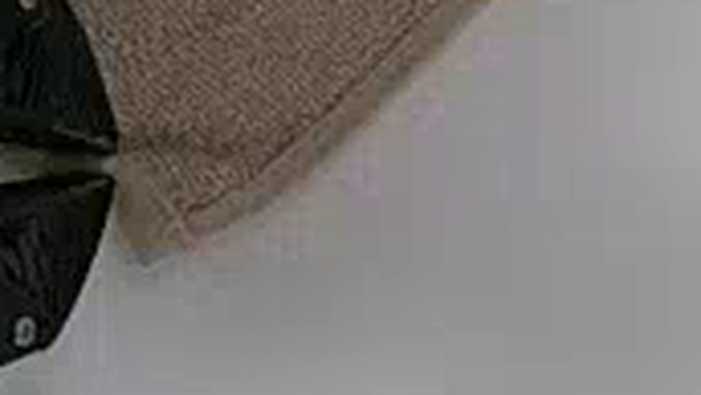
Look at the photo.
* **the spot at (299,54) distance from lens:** 229 mm
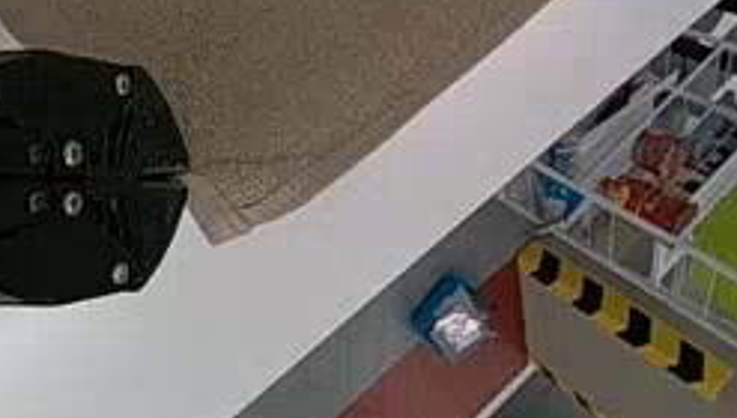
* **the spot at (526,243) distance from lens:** 2395 mm
